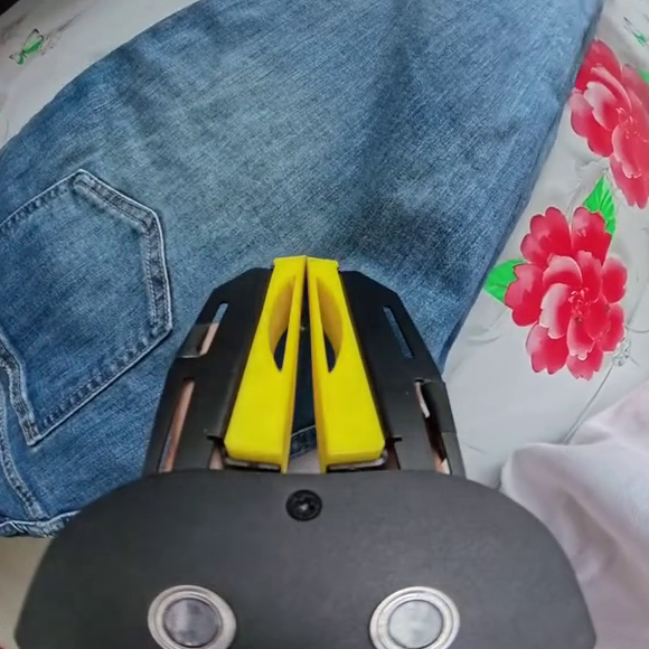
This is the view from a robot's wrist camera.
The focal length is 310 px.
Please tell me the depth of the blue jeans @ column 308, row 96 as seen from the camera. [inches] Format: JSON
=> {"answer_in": 6.0}
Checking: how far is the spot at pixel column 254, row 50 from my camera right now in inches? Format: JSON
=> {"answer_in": 5.8}
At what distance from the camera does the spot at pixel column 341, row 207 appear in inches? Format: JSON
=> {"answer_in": 6.3}
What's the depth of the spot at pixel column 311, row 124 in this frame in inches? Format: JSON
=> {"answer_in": 6.1}
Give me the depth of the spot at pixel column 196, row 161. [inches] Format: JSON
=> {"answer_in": 6.1}
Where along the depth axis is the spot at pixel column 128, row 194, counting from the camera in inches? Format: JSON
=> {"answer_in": 6.1}
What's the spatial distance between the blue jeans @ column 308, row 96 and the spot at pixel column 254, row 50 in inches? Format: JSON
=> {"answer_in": 2.2}
